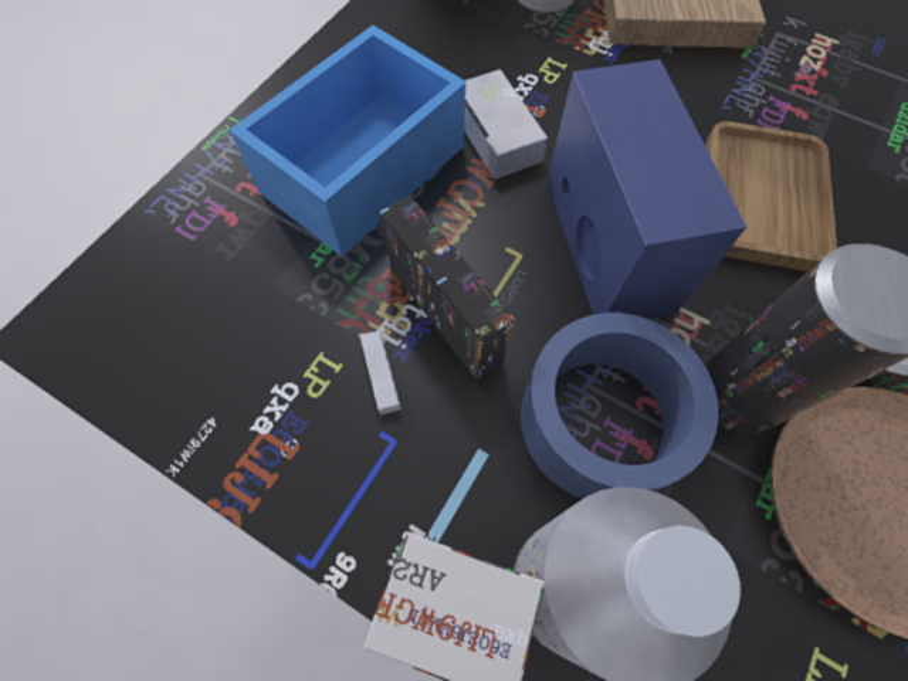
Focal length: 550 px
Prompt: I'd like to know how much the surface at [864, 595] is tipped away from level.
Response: 1 deg

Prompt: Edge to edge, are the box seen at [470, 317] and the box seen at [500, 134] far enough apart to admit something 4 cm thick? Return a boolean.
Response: True

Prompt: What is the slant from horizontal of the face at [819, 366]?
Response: 90 deg

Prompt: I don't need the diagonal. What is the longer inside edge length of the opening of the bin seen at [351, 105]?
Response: 12 cm

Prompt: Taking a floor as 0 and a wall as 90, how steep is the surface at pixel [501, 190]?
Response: 0 deg

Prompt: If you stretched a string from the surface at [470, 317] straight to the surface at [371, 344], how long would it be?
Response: 8 cm

